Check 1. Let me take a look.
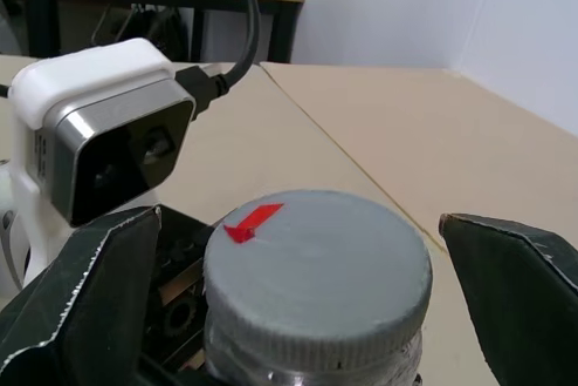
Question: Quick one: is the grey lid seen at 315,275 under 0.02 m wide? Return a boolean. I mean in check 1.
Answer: False

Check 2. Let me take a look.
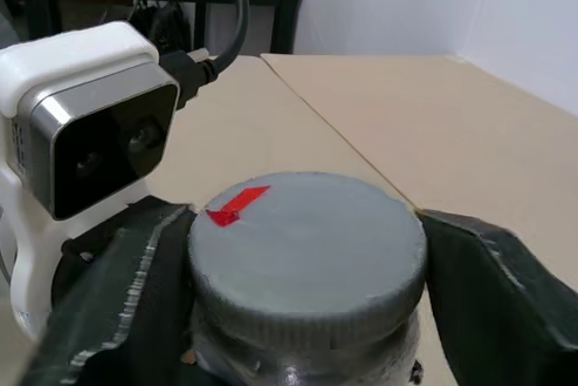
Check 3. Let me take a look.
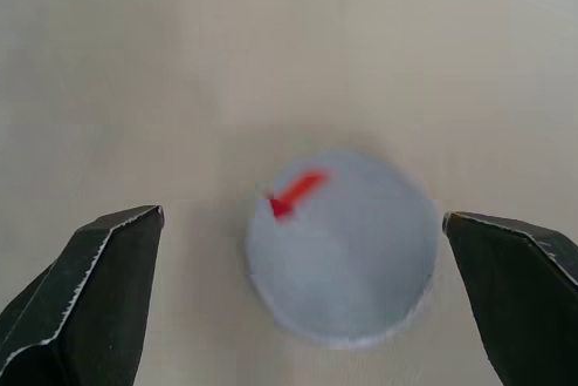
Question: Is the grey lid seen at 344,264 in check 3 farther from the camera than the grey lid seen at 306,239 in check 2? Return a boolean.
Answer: True

